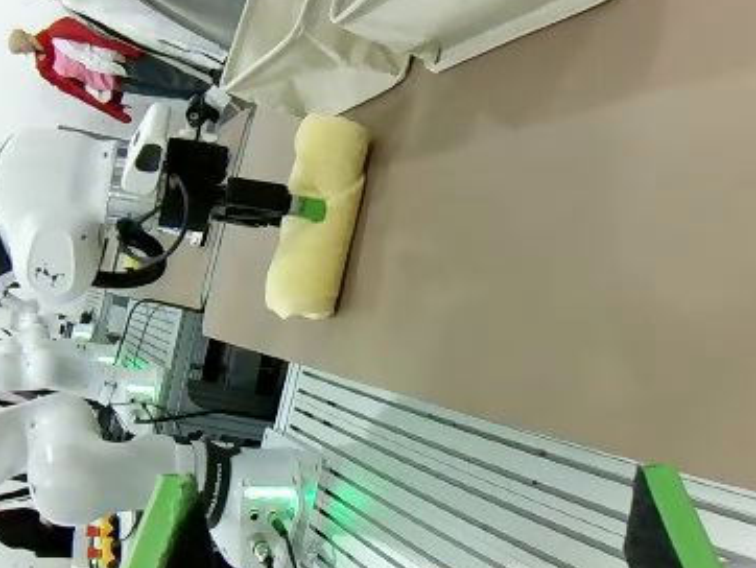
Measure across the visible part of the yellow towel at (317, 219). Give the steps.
True size ≈ 21.6 cm
Edges: (298, 316), (338, 118)
Size in pixels = sqrt((338 - 298)^2 + (316 - 118)^2) = 202 px
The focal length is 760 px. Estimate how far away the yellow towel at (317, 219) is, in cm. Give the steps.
Depth = focal length * true size / size in pixels = 760 * 21.6 / 202 = 81.3 cm
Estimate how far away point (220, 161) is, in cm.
74.9
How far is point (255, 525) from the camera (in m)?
1.024
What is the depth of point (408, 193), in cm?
72.5
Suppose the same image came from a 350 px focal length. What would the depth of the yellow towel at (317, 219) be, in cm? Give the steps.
Depth = focal length * true size / size in pixels = 350 * 21.6 / 202 = 37.4 cm
